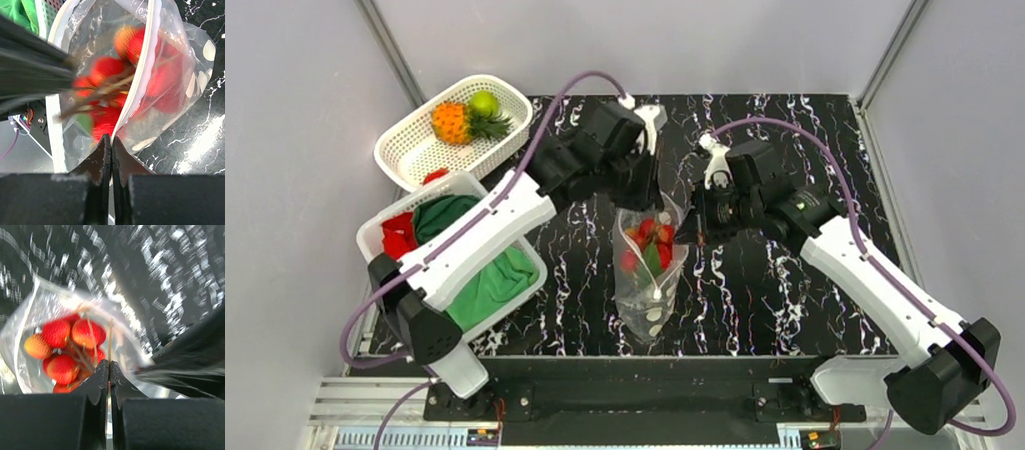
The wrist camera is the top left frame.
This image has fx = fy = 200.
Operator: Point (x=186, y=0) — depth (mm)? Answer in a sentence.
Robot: The z-distance from the camera to point (x=186, y=0) is 301mm.
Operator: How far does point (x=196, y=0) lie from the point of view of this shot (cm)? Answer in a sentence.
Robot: From where the picture was taken, point (x=196, y=0) is about 29.4cm away.
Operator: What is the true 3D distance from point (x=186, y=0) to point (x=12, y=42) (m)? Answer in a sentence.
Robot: The distance separating point (x=186, y=0) and point (x=12, y=42) is roughly 0.304m.
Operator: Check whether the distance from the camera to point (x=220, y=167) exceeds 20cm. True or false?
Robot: True.
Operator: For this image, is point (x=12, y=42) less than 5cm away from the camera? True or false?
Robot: False.
